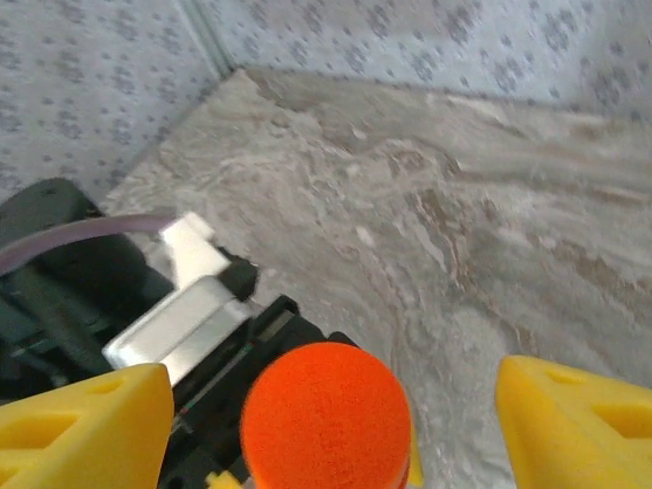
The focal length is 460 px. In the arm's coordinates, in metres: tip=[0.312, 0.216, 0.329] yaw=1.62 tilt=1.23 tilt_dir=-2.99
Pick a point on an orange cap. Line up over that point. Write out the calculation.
Orange cap: pixel (324, 421)
Spot straight below the gripper: (376, 443)
Gap right in the picture ~ -0.014 m
Gap up in the picture ~ 0.006 m
Picture right, in the arm's axes = (cos(yaw), sin(yaw)) = (cos(1.62), sin(1.62)) = (-0.049, 0.999)
Picture up, in the arm's axes = (-sin(yaw), cos(yaw)) = (-0.999, -0.049)
Move = gap right * picture right + gap up * picture up = -0.014 * (-0.049, 0.999) + 0.006 * (-0.999, -0.049) = (-0.005, -0.014) m
Target = tip + move = (0.312, 0.216) + (-0.005, -0.014) = (0.307, 0.202) m
Length of the move = sqrt((-0.005)**2 + (-0.014)**2) = 0.015 m
Lined up before moving (within 0.02 m)? 0.015 < 0.02, so yes
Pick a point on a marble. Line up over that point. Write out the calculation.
Marble: pixel (460, 232)
Spot straight below the gripper: (376, 443)
Gap right in the picture ~ 0.057 m
Gap up in the picture ~ 0.279 m
Picture right, in the arm's axes = (cos(yaw), sin(yaw)) = (cos(1.62), sin(1.62)) = (-0.049, 0.999)
Picture up, in the arm's axes = (-sin(yaw), cos(yaw)) = (-0.999, -0.049)
Move = gap right * picture right + gap up * picture up = 0.057 * (-0.049, 0.999) + 0.279 * (-0.999, -0.049) = (-0.282, 0.043) m
Target = tip + move = (0.312, 0.216) + (-0.282, 0.043) = (0.030, 0.259) m
Length of the move = sqrt((-0.282)**2 + 0.043**2) = 0.285 m
Lined up before moving (within 0.02 m)? 0.285 >= 0.02, so no
